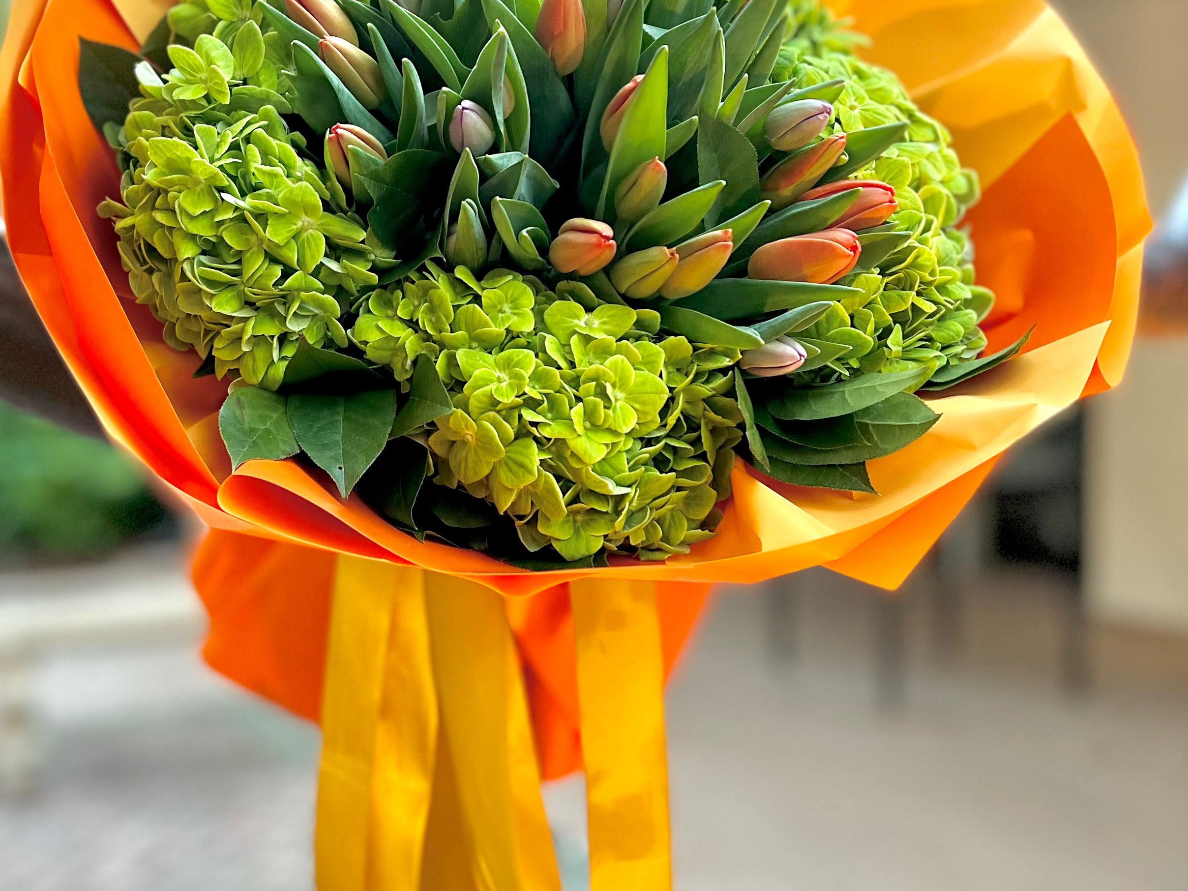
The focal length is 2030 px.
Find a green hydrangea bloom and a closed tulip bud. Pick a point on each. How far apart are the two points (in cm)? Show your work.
Green hydrangea bloom: pixel (563, 408), depth ≈ 89.9 cm
Closed tulip bud: pixel (807, 257), depth ≈ 94.5 cm
Gap across the image ≈ 13.4 cm
Depth gap = 94.5 − 89.9 = 4.6 cm
Straight-line distance = √(gap across the image² + depth gap²) = √(13.4² + 4.6²) = 14.2 cm
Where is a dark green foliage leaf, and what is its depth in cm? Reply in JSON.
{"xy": [765, 298], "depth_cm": 94.7}
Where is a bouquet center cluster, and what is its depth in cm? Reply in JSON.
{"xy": [537, 209], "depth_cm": 94.9}
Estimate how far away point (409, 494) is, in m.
0.940
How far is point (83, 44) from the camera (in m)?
1.025
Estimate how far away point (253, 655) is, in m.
1.120
